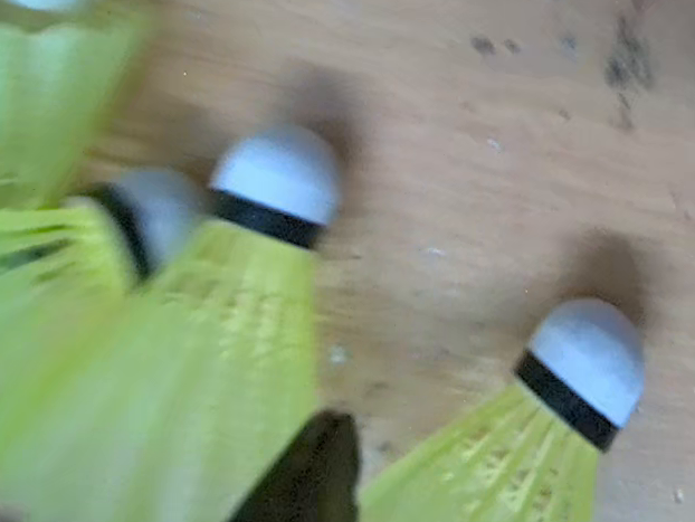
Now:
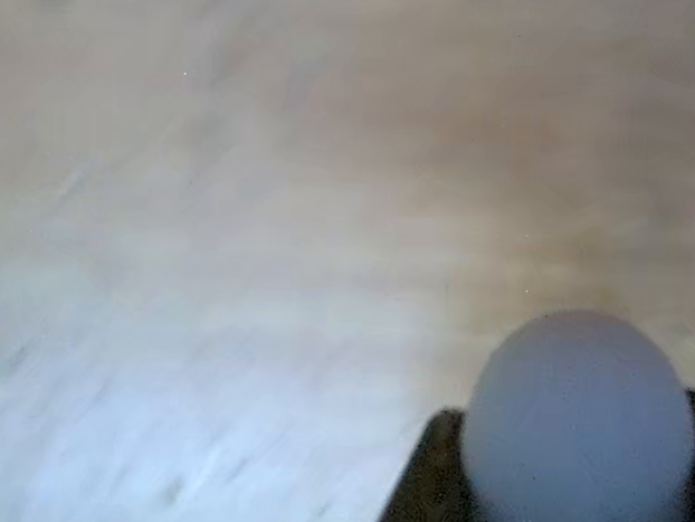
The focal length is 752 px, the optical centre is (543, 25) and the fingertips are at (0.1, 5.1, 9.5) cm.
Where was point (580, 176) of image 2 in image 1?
out of view
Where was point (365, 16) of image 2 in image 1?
out of view
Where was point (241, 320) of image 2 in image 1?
out of view
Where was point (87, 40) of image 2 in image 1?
[641, 160]
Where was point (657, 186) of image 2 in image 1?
out of view
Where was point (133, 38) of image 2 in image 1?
[669, 160]
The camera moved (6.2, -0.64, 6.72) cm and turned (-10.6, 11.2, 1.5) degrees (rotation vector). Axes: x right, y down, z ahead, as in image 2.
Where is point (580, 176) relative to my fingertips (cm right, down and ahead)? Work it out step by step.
Match in image 1: out of view, so can't triangulate
Estimated depth ≈ 13.6 cm
Right of the camera ≈ 0.7 cm
Down from the camera ≈ 2.5 cm
From the fingertips = (right, down, depth) - fingertips = (0.7, 2.5, 13.6) - (0.1, 5.1, 9.5) = (0.6, -2.6, 4.1) cm
Between the fingers? no
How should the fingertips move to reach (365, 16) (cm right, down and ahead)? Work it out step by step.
Match in image 1: out of view, so can't triangulate
Estimated depth ≈ 12.8 cm
Right of the camera = (x - centre x) * depth / focal length = (365 - 543) * 12.8 / 752 = -3.0 cm
Down from the camera = (y - centre y) * depth / focal length = (16 - 25) * 12.8 / 752 = -0.2 cm
From the fingertips = (right, down, depth) - fingertips = (-3.0, -0.2, 12.8) - (0.1, 5.1, 9.5) = (-3.1, -5.3, 3.3) cm
Between the fingers? no
